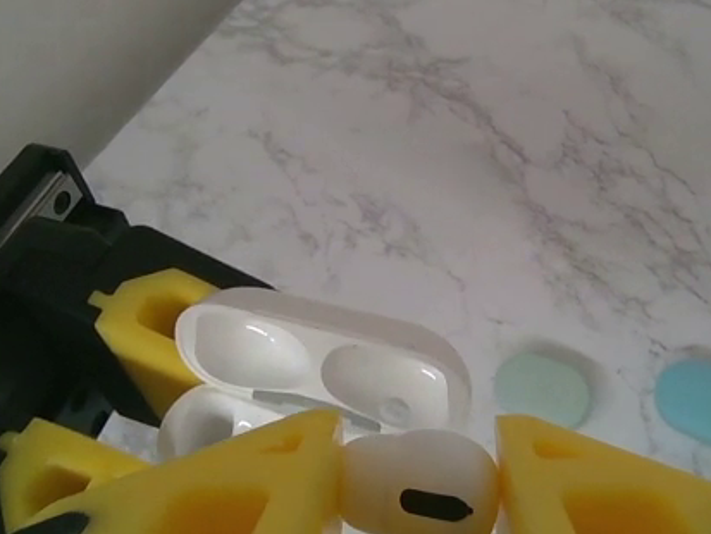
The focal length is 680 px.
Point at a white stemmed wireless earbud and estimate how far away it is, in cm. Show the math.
Position in the image: (420, 490)
Opposite edges: (371, 533), (475, 443)
Size in the image = sqrt((475 - 371)**2 + (533 - 443)**2) = 138 px
True size ~ 1.7 cm
Distance = focal length * true size / size in the image = 680 * 1.7 / 138 = 8.4 cm
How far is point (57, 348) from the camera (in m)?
0.158
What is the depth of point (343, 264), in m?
0.533
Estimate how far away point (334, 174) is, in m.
0.581
